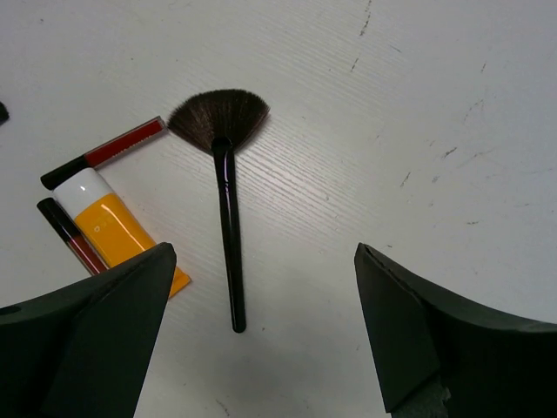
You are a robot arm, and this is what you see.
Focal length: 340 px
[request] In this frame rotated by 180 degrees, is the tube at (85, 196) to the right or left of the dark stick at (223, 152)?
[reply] right
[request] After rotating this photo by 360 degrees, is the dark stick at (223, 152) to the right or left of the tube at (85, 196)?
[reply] right
